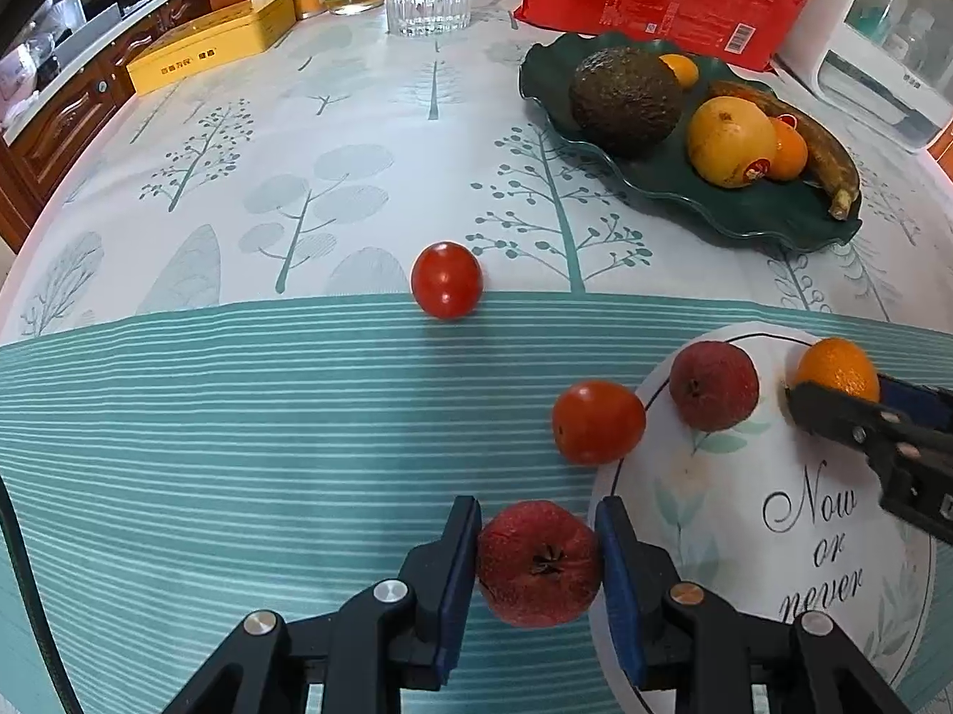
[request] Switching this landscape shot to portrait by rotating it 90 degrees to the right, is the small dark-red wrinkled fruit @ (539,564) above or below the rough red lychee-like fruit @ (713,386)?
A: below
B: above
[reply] B: above
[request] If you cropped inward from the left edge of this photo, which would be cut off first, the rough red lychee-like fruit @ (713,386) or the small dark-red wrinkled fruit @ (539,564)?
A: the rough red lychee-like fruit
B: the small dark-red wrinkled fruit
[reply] B: the small dark-red wrinkled fruit
